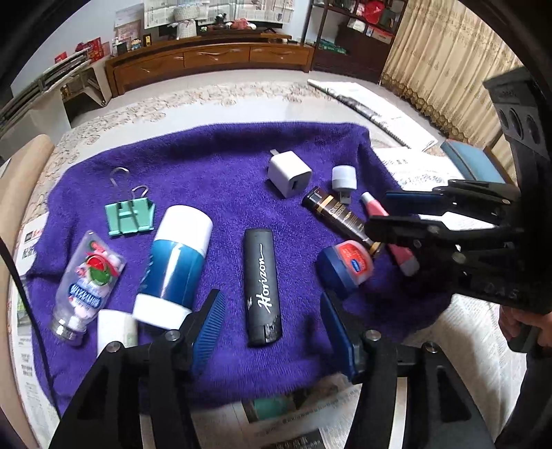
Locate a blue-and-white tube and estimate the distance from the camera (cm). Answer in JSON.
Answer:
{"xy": [176, 264], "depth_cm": 10.8}

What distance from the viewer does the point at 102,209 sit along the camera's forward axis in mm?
151

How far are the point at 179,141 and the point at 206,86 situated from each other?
235 mm

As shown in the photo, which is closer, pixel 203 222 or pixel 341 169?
pixel 203 222

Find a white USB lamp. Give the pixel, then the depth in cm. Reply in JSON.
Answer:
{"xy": [342, 181], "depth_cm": 17.3}

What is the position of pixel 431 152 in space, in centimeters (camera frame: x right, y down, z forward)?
(30.9, -17.2, 30.1)

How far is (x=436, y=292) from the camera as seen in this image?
12.6cm

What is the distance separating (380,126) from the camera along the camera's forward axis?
0.974 ft

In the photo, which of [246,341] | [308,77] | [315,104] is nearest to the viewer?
[246,341]

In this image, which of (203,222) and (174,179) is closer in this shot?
(203,222)

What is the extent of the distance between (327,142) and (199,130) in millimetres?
133

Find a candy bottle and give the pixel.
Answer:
(86, 283)

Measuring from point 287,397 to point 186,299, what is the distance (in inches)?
3.51

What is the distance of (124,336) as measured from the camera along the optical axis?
0.301ft

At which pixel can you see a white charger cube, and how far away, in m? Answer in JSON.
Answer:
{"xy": [290, 173], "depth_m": 0.161}

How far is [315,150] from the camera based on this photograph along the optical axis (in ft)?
0.687

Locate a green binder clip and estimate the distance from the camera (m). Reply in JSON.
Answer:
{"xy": [129, 214], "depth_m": 0.139}

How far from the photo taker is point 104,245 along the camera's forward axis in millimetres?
112

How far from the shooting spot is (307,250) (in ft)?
0.520

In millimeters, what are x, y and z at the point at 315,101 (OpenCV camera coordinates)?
(75, -245, 310)

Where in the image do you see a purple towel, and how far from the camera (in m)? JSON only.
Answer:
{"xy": [214, 155], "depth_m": 0.189}

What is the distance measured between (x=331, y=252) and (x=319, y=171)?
0.324 feet

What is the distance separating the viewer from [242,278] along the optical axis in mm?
142
